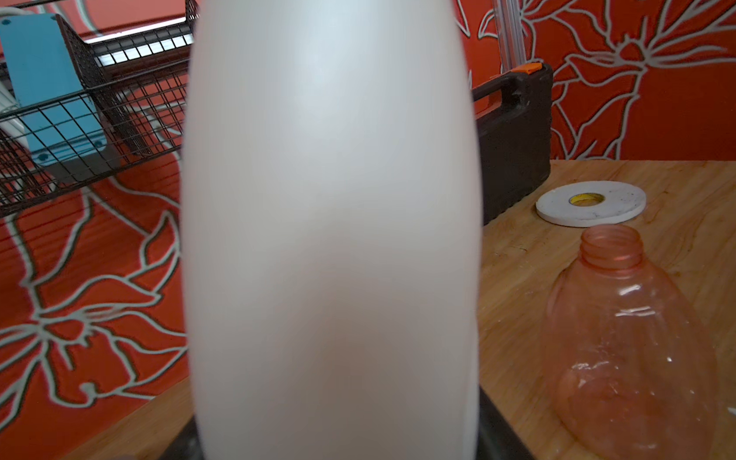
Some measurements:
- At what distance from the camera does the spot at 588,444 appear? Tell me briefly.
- The estimated depth of the spot at 588,444 from the camera is 0.208 m.
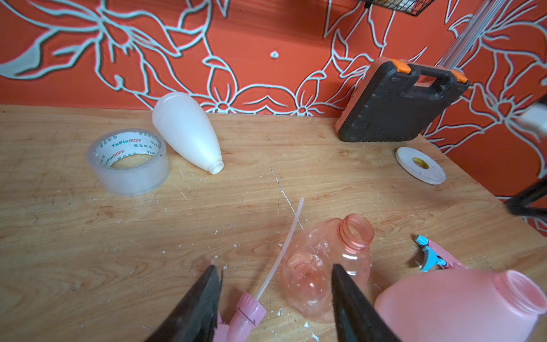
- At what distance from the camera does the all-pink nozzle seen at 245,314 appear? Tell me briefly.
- The estimated depth of the all-pink nozzle seen at 245,314 from the camera is 0.188 m.
